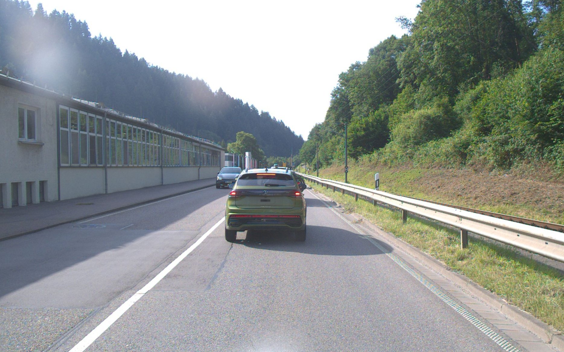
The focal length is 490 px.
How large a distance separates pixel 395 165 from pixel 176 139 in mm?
28873

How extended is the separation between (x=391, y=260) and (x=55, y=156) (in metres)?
16.0

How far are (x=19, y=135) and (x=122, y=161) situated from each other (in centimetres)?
1082

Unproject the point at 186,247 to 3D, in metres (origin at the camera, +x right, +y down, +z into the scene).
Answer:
(-1.85, 1.31, 9.46)

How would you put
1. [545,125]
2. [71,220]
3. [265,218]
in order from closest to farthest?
[265,218] → [71,220] → [545,125]

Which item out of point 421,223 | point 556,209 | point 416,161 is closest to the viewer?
point 421,223

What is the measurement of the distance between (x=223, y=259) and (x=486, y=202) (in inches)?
846

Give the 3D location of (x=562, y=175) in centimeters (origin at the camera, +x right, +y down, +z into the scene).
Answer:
(1457, 0, 2506)

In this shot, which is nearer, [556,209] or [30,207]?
[30,207]

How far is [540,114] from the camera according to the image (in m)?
27.5

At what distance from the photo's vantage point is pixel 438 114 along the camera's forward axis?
2246 inches

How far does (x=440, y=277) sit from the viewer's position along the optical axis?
23.2 ft

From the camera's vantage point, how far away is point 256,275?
696 centimetres

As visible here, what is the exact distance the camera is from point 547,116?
28955mm

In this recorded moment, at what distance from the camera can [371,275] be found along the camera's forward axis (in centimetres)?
709

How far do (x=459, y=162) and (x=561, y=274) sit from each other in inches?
1349

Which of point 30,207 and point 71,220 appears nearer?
point 71,220

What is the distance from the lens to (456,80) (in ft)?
235

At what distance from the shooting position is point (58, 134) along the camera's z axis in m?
19.8

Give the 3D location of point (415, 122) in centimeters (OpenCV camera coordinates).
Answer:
(1516, -579, 5496)

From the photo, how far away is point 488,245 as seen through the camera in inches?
314

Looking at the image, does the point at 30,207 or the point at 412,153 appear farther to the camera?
the point at 412,153

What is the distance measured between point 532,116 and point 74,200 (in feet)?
82.1
